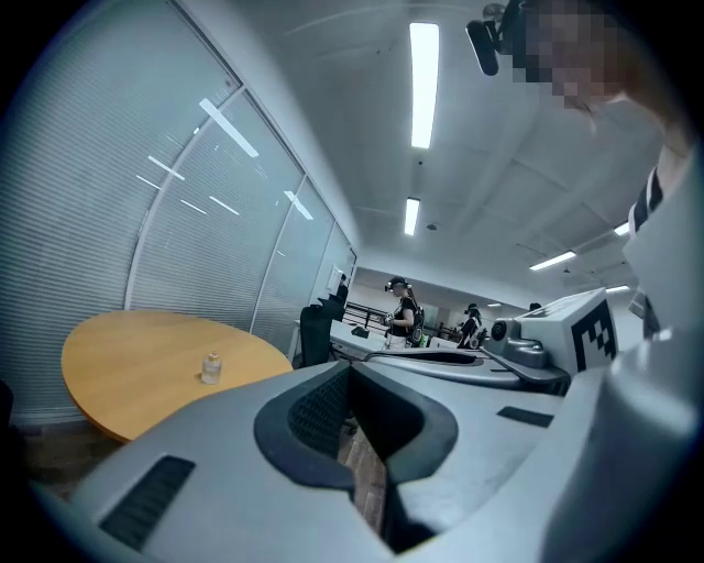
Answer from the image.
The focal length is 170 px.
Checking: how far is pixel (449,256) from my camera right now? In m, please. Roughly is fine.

4.12 m

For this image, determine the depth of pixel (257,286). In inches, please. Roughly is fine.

58 in

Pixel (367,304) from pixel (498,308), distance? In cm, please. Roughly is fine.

435 cm

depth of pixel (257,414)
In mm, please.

52 mm

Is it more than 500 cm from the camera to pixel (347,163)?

no

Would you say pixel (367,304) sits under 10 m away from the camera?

yes

